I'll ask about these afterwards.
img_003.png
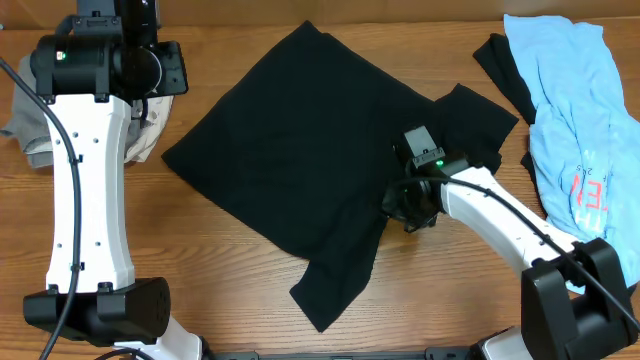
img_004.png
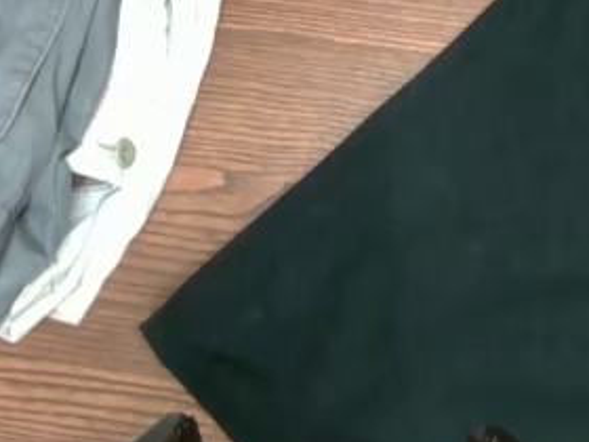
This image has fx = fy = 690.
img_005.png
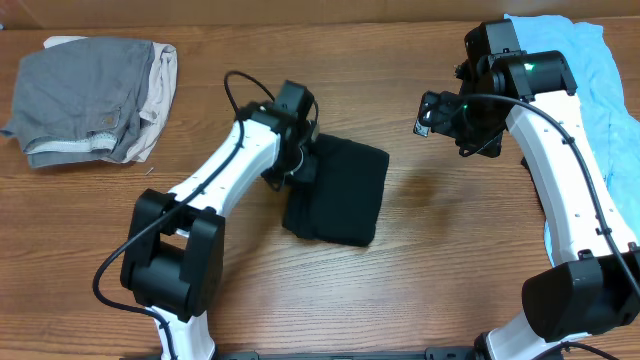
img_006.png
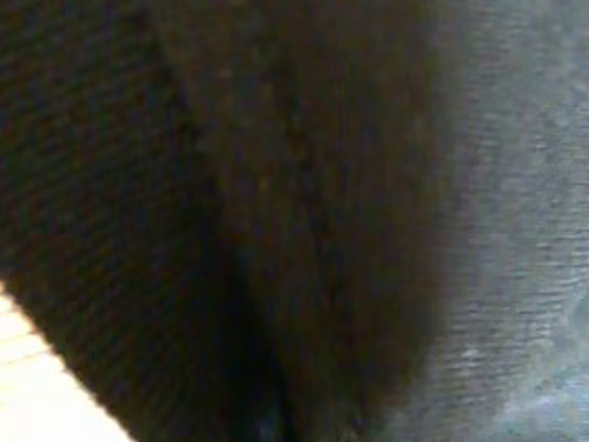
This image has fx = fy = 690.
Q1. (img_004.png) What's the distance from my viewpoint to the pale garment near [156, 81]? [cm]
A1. About 37.4 centimeters

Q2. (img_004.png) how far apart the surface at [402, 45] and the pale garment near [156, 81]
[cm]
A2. About 14.9 centimeters

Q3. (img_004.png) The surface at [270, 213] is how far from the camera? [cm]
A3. About 40.3 centimeters

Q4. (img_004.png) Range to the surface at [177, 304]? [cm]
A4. About 39.6 centimeters

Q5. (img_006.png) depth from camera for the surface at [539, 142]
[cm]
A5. About 14.4 centimeters

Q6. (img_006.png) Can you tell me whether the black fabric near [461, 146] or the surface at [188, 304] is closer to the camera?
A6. The surface at [188, 304]

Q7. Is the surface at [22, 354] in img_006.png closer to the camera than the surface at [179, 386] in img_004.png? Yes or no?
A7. Yes

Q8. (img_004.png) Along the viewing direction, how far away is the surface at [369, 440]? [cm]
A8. About 38.5 centimeters

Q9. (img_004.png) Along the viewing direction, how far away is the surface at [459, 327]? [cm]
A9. About 39.1 centimeters

